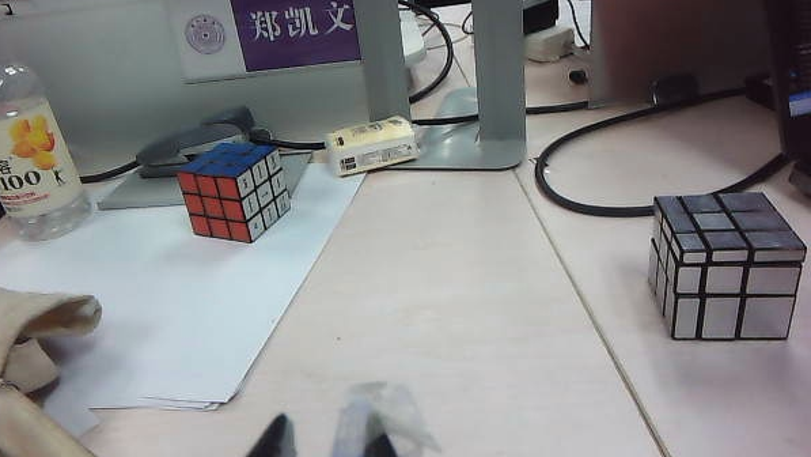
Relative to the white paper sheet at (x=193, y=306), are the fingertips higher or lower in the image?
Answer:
lower
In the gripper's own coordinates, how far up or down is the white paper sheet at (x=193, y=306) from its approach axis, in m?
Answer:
0.204 down
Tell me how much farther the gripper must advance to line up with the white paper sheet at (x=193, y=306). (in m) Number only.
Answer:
0.244
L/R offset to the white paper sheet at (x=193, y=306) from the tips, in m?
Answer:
0.123 to the left
